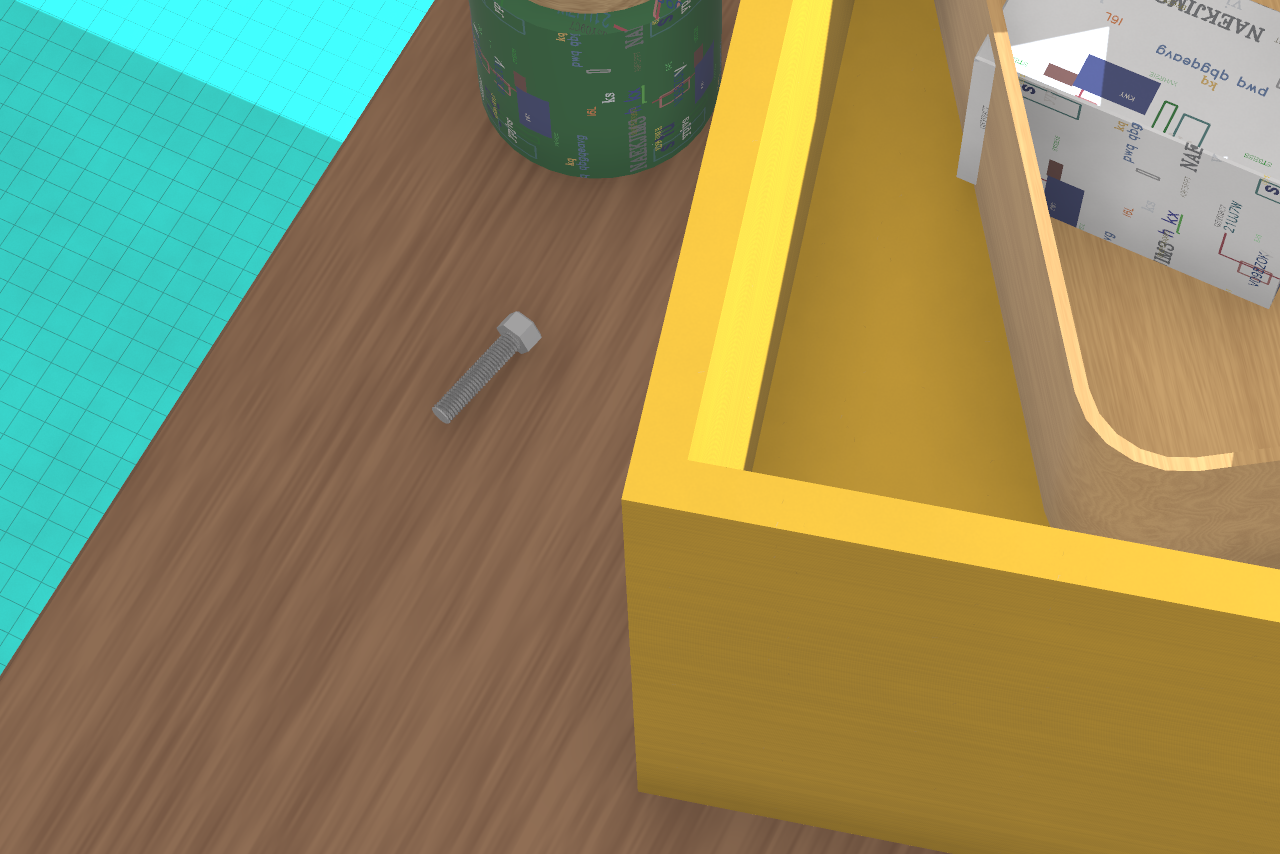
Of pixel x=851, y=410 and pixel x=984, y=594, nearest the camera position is pixel x=984, y=594.
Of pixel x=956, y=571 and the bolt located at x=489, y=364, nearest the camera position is pixel x=956, y=571.
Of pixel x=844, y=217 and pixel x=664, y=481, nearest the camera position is pixel x=664, y=481.
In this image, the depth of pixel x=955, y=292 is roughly 100.4 cm.
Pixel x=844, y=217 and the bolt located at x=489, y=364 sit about 13.5 cm from each other.
